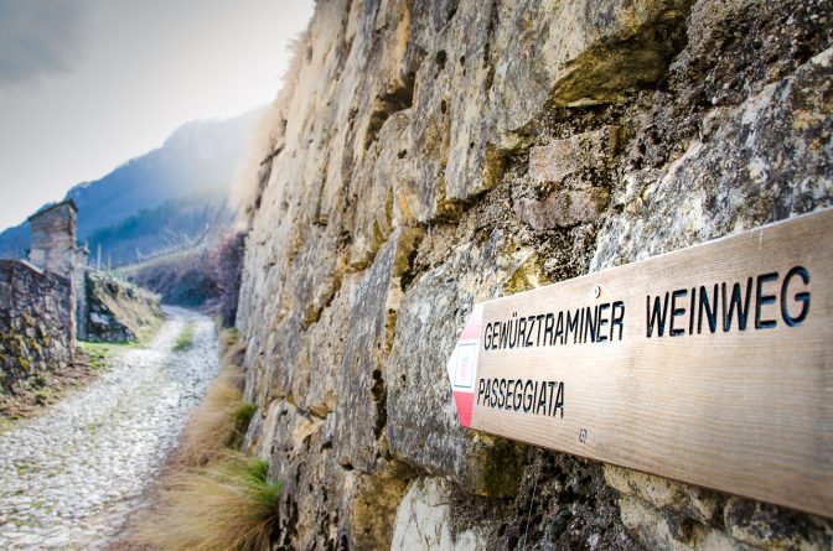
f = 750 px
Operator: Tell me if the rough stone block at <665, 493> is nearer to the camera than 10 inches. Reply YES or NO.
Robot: NO
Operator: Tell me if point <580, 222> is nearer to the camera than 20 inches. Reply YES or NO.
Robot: NO
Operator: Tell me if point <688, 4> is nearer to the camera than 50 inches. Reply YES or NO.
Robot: YES
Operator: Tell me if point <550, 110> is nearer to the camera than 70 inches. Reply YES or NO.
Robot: YES
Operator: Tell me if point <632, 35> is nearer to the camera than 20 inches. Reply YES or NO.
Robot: NO
